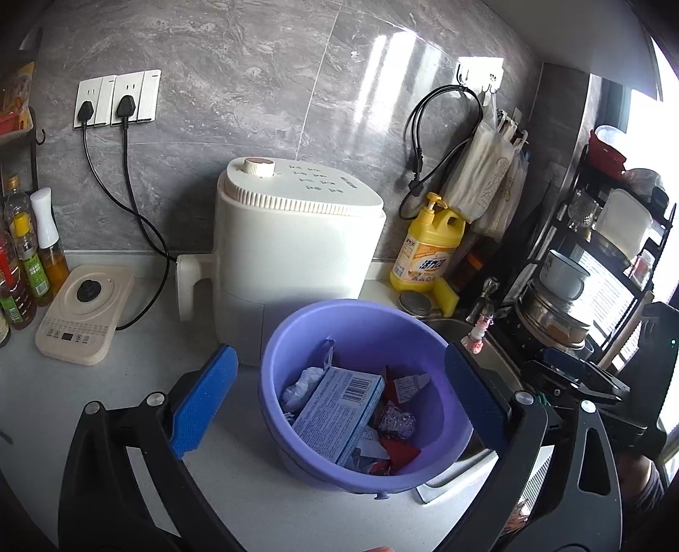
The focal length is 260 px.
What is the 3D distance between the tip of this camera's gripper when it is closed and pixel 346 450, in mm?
135

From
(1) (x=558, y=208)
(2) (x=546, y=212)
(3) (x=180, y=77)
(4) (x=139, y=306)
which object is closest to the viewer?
(3) (x=180, y=77)

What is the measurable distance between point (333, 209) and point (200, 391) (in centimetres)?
20.4

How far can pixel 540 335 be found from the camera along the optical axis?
44.5 centimetres

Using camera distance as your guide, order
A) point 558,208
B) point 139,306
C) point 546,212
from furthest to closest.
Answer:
point 546,212
point 558,208
point 139,306

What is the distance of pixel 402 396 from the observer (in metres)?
0.265

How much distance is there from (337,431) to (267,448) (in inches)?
4.86

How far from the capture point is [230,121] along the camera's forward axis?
34.3cm

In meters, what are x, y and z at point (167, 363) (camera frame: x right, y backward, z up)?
(-0.250, -0.304, -0.133)

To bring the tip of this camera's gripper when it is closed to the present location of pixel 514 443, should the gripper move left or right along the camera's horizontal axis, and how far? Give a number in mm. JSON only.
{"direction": "right", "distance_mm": 50}

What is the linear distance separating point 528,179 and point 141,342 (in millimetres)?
913

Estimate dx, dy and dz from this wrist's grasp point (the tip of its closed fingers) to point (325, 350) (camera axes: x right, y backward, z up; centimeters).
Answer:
(-1.5, -15.6, -5.3)

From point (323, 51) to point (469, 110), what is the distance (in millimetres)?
345

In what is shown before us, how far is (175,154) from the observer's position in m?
0.338

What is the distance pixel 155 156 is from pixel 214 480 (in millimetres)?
476

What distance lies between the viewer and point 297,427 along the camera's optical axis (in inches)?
8.51

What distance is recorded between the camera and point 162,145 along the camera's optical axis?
0.319m

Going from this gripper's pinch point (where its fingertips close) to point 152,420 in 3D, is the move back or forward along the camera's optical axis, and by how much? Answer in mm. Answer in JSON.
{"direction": "back", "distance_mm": 74}

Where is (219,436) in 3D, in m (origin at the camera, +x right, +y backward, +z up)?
(-0.146, -0.250, -0.201)

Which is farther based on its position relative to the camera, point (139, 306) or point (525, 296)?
point (525, 296)

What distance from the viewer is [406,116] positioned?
43.2cm

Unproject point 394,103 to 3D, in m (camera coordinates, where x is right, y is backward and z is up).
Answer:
(0.105, -0.409, 0.318)

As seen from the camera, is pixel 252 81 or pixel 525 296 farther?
pixel 525 296

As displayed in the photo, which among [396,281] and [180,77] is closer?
[180,77]

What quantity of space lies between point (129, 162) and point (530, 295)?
868mm

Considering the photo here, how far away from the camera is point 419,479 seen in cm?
13.1

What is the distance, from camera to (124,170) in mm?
304
